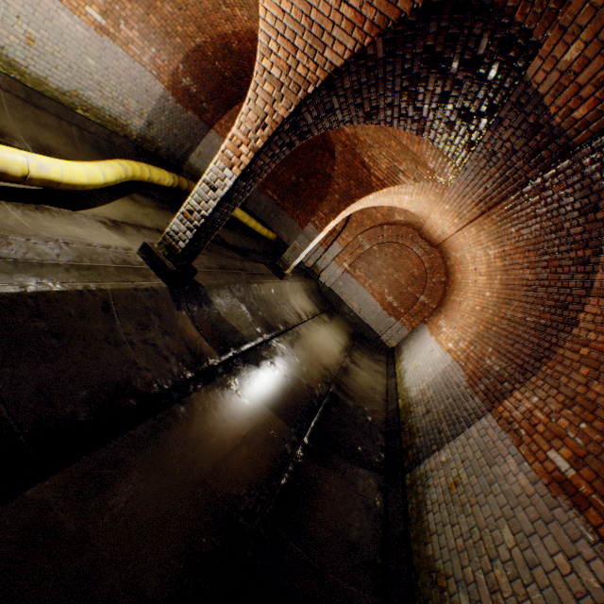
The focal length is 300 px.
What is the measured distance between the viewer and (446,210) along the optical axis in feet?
23.7

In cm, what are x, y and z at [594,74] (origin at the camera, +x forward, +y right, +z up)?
(224, 216, 169)

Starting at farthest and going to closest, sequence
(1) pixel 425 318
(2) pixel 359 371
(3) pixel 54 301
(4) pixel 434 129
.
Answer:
(1) pixel 425 318 > (2) pixel 359 371 > (4) pixel 434 129 > (3) pixel 54 301

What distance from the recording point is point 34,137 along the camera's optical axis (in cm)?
558

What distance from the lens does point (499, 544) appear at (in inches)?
102

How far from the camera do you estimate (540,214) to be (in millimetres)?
4250

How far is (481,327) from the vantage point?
6.46 metres

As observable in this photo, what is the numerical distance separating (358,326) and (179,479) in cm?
1152

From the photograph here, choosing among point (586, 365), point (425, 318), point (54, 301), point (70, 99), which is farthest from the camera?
point (425, 318)

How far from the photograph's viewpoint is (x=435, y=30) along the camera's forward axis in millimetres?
2723

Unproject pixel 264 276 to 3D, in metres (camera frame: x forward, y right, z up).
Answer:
(8.16, -1.01, 0.68)

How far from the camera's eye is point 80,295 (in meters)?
3.09

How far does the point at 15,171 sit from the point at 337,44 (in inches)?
158

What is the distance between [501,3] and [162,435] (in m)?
4.76

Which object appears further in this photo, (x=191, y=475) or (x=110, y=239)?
(x=110, y=239)

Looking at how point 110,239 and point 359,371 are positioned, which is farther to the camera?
point 359,371

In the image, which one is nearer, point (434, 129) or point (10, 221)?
point (10, 221)

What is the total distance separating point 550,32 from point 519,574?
13.7 feet

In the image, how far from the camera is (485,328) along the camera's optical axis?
6242 mm

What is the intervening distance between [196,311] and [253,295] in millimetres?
2223

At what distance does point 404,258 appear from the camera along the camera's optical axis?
42.9 ft

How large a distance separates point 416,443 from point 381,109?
16.8 ft

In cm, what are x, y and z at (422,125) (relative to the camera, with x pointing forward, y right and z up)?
(436, 174, 256)
